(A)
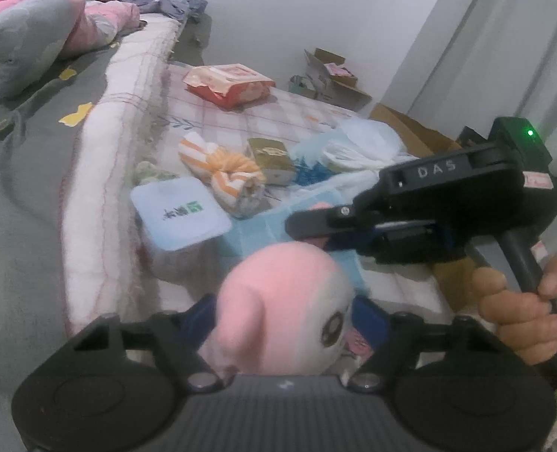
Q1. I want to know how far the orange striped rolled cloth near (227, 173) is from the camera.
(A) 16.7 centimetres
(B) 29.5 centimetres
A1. B

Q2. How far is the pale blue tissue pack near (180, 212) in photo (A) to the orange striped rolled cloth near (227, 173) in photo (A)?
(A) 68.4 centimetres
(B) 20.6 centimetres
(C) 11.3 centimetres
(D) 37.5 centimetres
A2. C

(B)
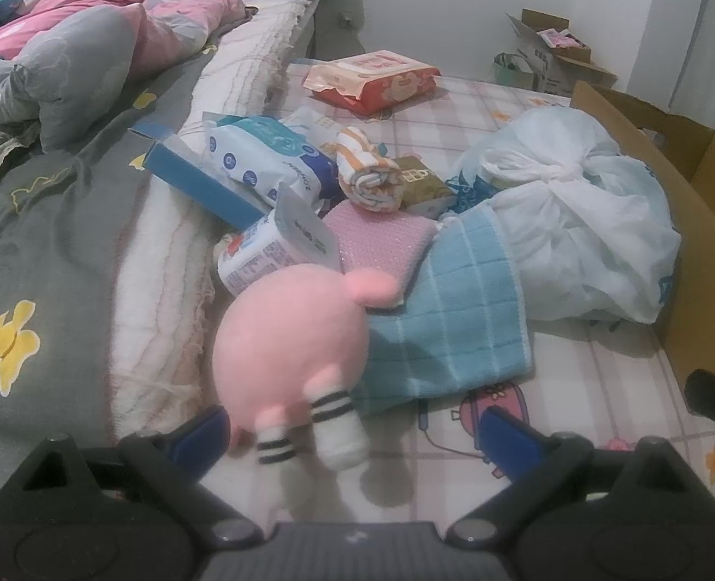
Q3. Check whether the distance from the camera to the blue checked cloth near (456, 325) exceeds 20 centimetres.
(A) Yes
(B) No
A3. A

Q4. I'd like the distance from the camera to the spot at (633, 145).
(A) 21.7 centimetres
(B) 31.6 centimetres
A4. B

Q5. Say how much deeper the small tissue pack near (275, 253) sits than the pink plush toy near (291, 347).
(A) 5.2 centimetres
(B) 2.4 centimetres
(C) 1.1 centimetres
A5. A

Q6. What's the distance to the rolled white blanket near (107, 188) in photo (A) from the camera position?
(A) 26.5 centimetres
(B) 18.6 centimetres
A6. B

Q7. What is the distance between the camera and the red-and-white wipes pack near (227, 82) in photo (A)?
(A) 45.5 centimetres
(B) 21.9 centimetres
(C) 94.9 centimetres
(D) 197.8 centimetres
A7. A

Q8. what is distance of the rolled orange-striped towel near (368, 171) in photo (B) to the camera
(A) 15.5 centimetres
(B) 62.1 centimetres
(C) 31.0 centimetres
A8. C

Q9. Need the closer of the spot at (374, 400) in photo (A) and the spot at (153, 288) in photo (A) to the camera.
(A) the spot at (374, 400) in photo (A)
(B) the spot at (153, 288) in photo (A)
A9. A

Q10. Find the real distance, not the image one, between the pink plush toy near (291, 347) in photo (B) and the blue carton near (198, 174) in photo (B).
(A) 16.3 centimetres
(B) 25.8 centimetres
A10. A

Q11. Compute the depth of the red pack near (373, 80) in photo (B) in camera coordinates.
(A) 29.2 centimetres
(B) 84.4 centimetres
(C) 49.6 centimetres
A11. C

